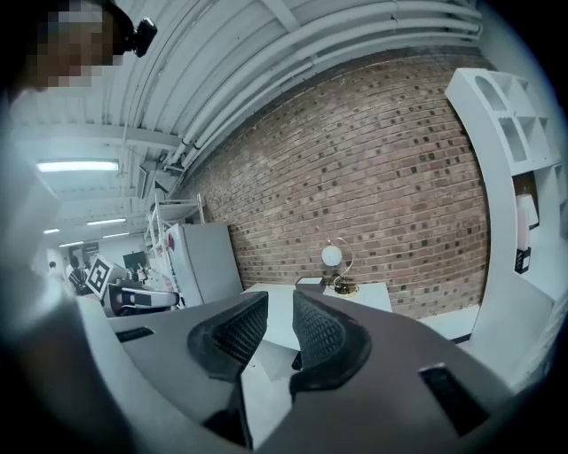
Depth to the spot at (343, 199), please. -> 34.7 in
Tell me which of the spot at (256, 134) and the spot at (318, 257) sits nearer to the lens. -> the spot at (318, 257)
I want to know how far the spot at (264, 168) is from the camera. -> 47.6 in
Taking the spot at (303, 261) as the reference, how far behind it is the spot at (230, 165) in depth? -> 14.3 in
